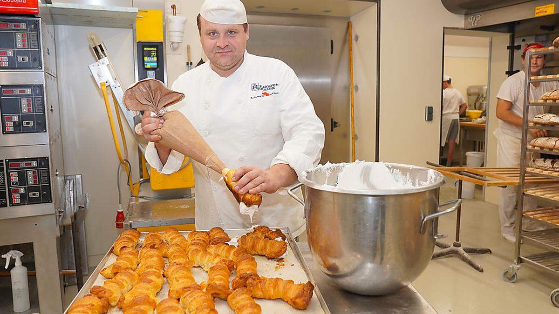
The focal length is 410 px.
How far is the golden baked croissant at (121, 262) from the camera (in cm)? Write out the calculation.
Edge pixels: (137, 249), (107, 278)
Real size ≈ 11.9 cm
Apparent size = √((137 - 107)² + (278 - 249)²) = 42 px
Distance from the camera = focal length · real size / apparent size = 410 · 11.9 / 42 = 116.2 cm
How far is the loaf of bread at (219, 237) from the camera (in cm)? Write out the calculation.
Edge pixels: (209, 238), (230, 238)
Real size ≈ 7.0 cm
Apparent size = 230 - 209 = 21 px
Distance from the camera = focal length · real size / apparent size = 410 · 7.0 / 21 = 136.7 cm
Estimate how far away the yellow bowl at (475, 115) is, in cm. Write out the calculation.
Edge pixels: (465, 114), (481, 114)
Real size ≈ 33.7 cm
Apparent size = 481 - 465 = 16 px
Distance from the camera = focal length · real size / apparent size = 410 · 33.7 / 16 = 863.6 cm
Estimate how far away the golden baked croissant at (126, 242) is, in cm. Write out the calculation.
Edge pixels: (112, 248), (141, 234)
Real size ≈ 10.4 cm
Apparent size = √((141 - 112)² + (248 - 234)²) = 32 px
Distance from the camera = focal length · real size / apparent size = 410 · 10.4 / 32 = 133.2 cm
